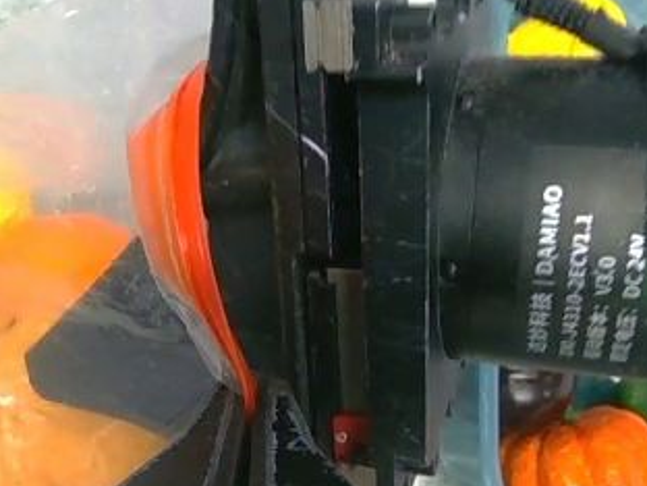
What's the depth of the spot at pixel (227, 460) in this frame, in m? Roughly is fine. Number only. 0.10
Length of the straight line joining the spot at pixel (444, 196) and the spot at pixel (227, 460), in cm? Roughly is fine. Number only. 5
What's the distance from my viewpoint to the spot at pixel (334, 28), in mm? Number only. 112
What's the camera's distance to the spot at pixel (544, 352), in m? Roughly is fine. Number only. 0.13
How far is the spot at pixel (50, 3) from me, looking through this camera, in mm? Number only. 344
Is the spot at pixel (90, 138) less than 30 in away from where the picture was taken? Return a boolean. true
